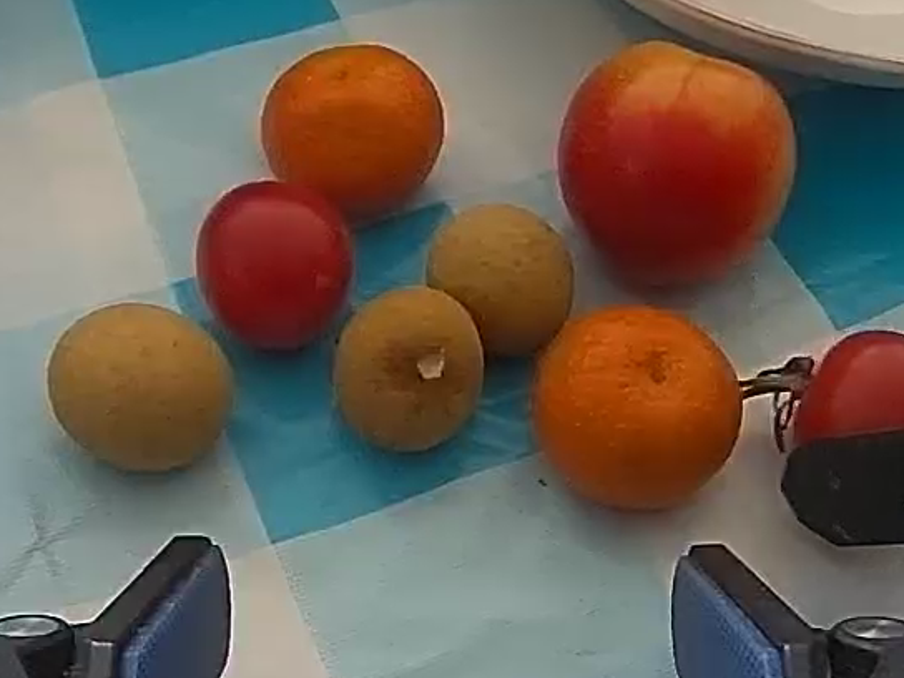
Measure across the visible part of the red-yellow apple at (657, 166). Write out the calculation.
Physical size ≈ 4.0 cm
Edge pixels: (561, 135), (784, 207)
Size in the image = √((784 − 561)² + (207 − 135)²) = 234 px
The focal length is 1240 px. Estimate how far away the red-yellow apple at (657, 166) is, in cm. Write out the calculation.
Depth = focal length × physical size / size in the image = 1240 × 4.0 / 234 = 21.2 cm
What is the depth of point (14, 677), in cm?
9.0
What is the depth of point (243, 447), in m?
0.199
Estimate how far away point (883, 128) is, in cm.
25.2
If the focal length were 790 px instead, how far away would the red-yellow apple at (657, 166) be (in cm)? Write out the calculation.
Depth = focal length × physical size / size in the image = 790 × 4.0 / 234 = 13.5 cm
